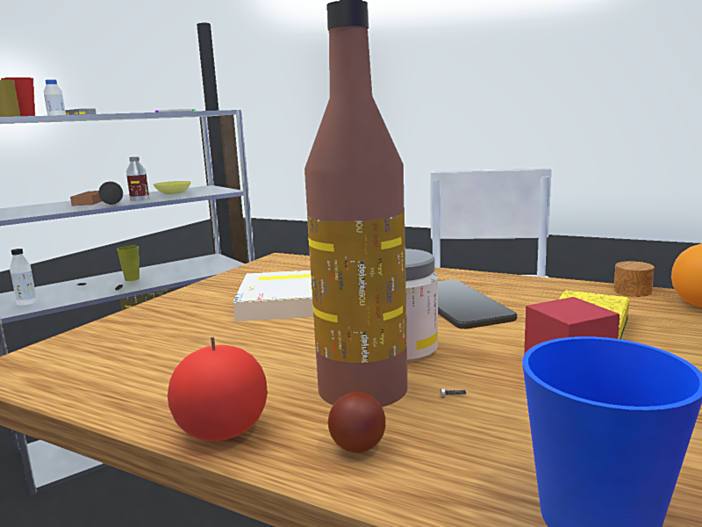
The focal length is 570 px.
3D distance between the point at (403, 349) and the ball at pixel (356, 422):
98 millimeters
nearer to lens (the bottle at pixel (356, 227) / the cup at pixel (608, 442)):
the cup
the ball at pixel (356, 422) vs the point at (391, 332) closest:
the ball at pixel (356, 422)
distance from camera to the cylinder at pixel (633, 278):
673 millimeters
